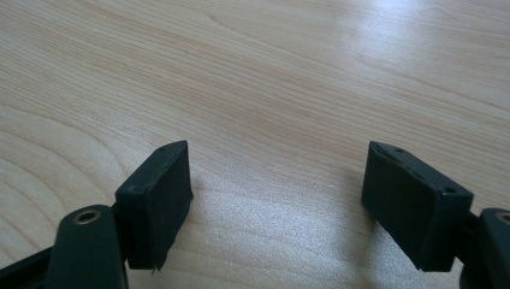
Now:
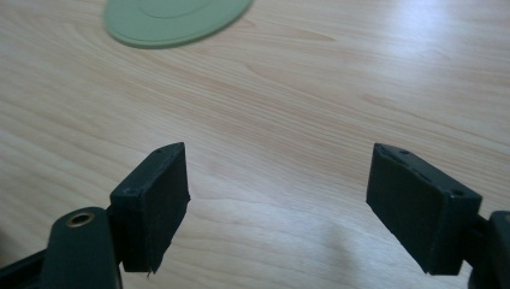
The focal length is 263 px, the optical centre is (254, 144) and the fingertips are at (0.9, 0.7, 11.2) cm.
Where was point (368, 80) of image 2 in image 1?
[364, 38]
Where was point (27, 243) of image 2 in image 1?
out of view
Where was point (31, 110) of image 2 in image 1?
out of view
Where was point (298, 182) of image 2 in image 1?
[275, 162]
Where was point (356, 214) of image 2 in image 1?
[352, 206]
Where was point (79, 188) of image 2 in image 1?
out of view
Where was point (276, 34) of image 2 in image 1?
out of view
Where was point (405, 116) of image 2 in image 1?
[409, 81]
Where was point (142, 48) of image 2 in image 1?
out of view
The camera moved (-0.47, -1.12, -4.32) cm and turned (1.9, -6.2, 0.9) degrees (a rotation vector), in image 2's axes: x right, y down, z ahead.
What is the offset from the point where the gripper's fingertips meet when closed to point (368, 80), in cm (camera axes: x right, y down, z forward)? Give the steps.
Match in image 1: (364, 38)
Lens distortion: small
With the camera's turn undone = (364, 38) rotated by (-1.9, 6.2, -0.9) degrees = (396, 41)
Shift in y = 41 − 80 = -39 px
Pixels from centre = 41 − 144 = -103 px
Depth = (focal length × move down − pixels from centre × move ahead) ÷ shift = (263 × (-1.12) − (-103) × (-4.32)) ÷ (-39) = (-294.56 − 444.96) ÷ (-39) = -739.52 ÷ (-39) = 19.0 cm
Right of the camera = (x − centre x) × depth ÷ focal length = (368 − 254) × 19.0 ÷ 263 = 8.2 cm
Down from the camera = (y − centre y) × depth ÷ focal length = (80 − 144) × 19.0 ÷ 263 = -4.6 cm
From the fingertips = (right, down, depth) − fingertips = (8.2, -4.6, 19.0) − (0.9, 0.7, 11.2) = (7.3, -5.3, 7.8) cm
Between the fingers? no
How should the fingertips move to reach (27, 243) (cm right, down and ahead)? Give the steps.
Match in image 1: out of view, so can't triangulate
Depth ≈ 15.3 cm
Right of the camera ≈ -13.4 cm
Down from the camera ≈ 5.8 cm
From the fingertips = (right, down, depth) − fingertips = (-13.4, 5.8, 15.3) − (0.9, 0.7, 11.2) = (-14.3, 5.1, 4.1) cm
Between the fingers? no
